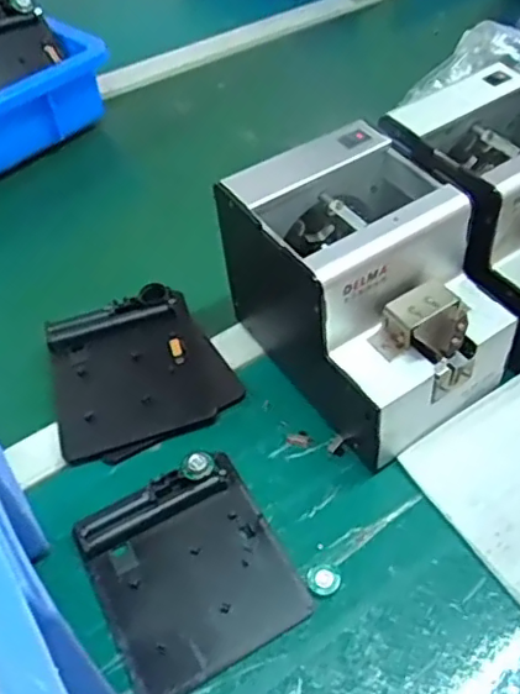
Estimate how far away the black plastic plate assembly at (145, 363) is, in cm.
53.4
